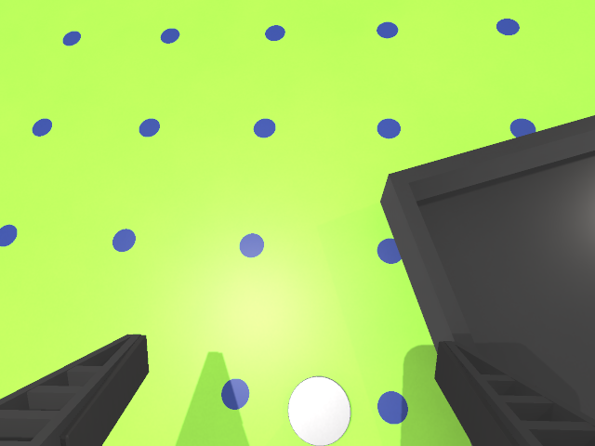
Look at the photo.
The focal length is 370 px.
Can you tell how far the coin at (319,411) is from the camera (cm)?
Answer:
Its depth is about 11.0 cm.
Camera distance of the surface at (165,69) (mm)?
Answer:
About 161 mm from the camera.
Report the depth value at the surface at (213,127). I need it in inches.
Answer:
About 5.9 in.
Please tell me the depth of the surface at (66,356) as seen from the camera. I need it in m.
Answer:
Around 0.124 m.
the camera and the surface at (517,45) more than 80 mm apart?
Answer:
Yes.
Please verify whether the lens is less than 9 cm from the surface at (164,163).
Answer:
No.
